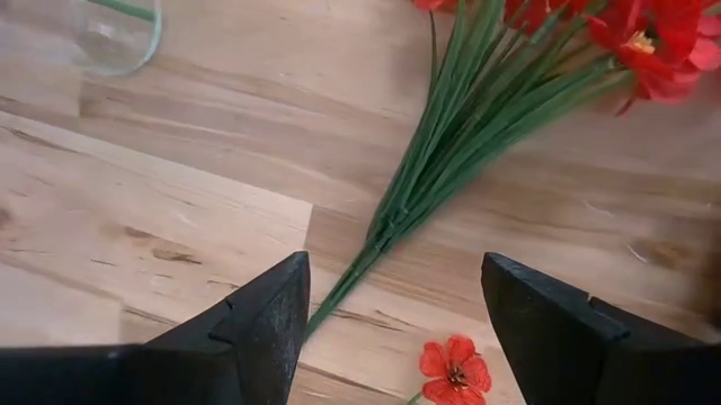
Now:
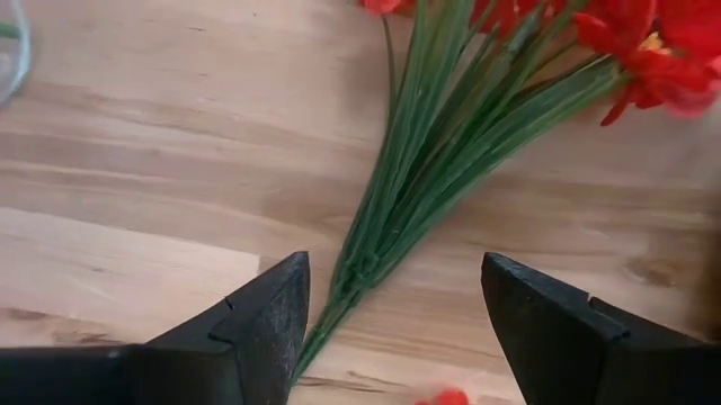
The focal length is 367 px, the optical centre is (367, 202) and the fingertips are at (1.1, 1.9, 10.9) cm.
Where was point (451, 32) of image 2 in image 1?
[484, 27]
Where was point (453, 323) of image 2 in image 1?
[466, 279]
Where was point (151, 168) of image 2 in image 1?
[237, 126]
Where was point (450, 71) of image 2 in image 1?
[479, 60]
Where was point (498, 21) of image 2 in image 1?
[526, 20]
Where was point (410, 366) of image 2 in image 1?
[427, 311]
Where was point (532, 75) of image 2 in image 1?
[553, 68]
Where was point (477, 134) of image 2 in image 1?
[498, 113]
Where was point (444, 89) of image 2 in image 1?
[475, 75]
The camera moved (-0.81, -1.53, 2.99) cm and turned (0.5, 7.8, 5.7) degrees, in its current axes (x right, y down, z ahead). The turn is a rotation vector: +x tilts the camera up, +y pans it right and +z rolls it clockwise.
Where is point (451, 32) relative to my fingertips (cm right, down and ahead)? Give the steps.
Same point in image 1: (484, 27)
Lens distortion: small
Without the rotation = (484, 27) rotated by (-0.5, -7.8, -5.7) degrees = (414, 28)
Shift in x = 414 - 451 = -37 px
Pixels from centre = 414 - 367 = 47 px
Depth = (focal length * move right - pixels from centre * move ahead) / shift = (367 * (-0.81) - 47 * 2.99) / (-37) = (-297.27 - 140.53) / (-37) = -437.8 / (-37) = 11.8 cm
Right of the camera = (x - centre x) * depth / focal length = (451 - 367) * 11.8 / 367 = 2.7 cm
Down from the camera = (y - centre y) * depth / focal length = (32 - 202) * 11.8 / 367 = -5.5 cm
Offset = (right, down, depth) - fingertips = (2.7, -5.5, 11.8) - (1.1, 1.9, 10.9) = (1.6, -7.4, 0.9) cm
Is that point where the fingertips would close? no
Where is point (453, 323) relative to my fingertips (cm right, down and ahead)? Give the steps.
Same point in image 1: (466, 279)
Lens distortion: small
Without the rotation = (466, 279) rotated by (-0.5, -7.8, -5.7) degrees = (421, 273)
Shift in y = 273 - 323 = -50 px
Pixels from centre = 273 - 202 = 71 px
Depth = (focal length * move down - pixels from centre * move ahead) / shift = (367 * (-1.53) - 71 * 2.99) / (-50) = (-561.51 - 212.29) / (-50) = -773.8 / (-50) = 15.5 cm
Right of the camera = (x - centre x) * depth / focal length = (453 - 367) * 15.5 / 367 = 3.6 cm
Down from the camera = (y - centre y) * depth / focal length = (323 - 202) * 15.5 / 367 = 5.1 cm
Offset = (right, down, depth) - fingertips = (3.6, 5.1, 15.5) - (1.1, 1.9, 10.9) = (2.5, 3.2, 4.6) cm
Is that point where the fingertips would close? no
